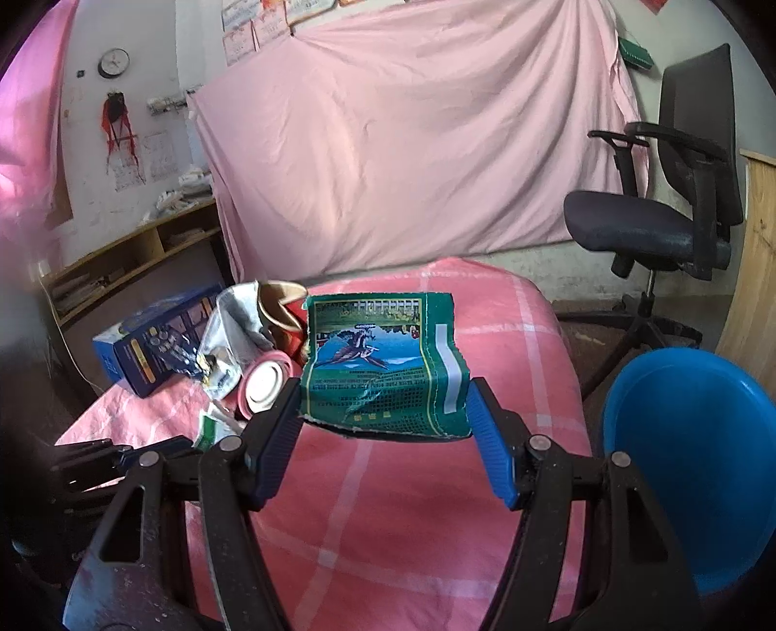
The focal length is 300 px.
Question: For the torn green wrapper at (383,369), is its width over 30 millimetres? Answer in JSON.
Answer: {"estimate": true}

